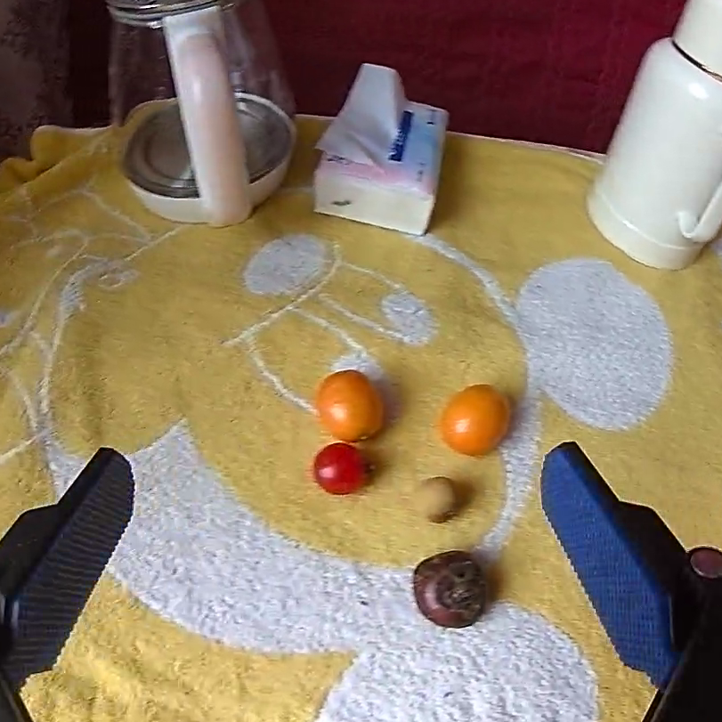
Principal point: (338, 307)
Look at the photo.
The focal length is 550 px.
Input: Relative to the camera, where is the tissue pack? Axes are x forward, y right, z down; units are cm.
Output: (40.8, 4.0, -10.0)
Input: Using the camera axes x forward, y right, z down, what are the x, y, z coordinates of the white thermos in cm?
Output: (34.0, 26.5, -12.7)
